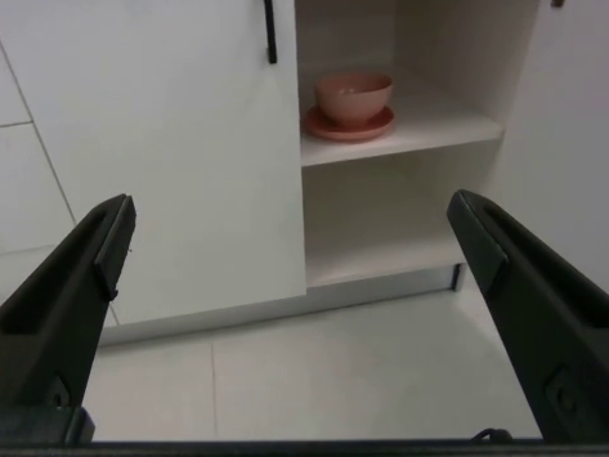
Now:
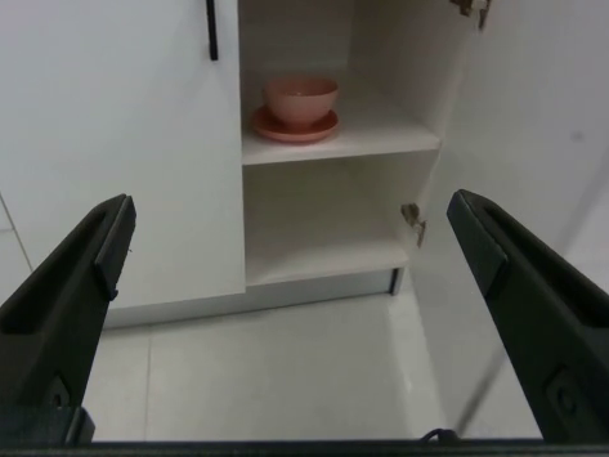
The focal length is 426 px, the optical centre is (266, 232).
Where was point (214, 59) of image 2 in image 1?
[272, 63]
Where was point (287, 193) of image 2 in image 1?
[339, 193]
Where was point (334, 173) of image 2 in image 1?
[385, 169]
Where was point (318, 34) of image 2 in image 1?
[363, 29]
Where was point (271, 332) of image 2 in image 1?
[332, 334]
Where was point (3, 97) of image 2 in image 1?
[71, 114]
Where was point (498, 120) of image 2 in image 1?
[574, 103]
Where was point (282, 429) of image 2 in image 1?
[353, 433]
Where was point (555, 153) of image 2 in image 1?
out of view
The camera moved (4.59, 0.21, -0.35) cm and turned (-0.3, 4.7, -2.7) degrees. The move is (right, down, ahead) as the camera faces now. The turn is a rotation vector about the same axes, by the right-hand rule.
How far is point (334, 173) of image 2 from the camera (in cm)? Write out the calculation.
In image 1: (385, 169)
Lens distortion: small
Corrected for the turn = (385, 169) rotated by (0.3, -4.7, 2.7) degrees = (351, 173)
Disparity in x = 351 - 334 = 17 px
Pixels from centre = 351 - 266 = 85 px
Depth = (focal length * move right - pixels from centre * move ahead) / disparity = (426 * 4.59 - 85 * (-0.35)) / 17 = (1955.34 - (-29.75)) / 17 = 1985.09 / 17 = 116.8 cm
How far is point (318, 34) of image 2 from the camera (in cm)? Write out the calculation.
In image 1: (363, 29)
Lens distortion: small
Corrected for the turn = (363, 29) rotated by (0.3, -4.7, 2.7) degrees = (336, 33)
Disparity in x = 336 - 318 = 18 px
Pixels from centre = 336 - 266 = 70 px
Depth = (focal length * move right - pixels from centre * move ahead) / disparity = (426 * 4.59 - 70 * (-0.35)) / 18 = (1955.34 - (-24.5)) / 18 = 1979.84 / 18 = 110.0 cm
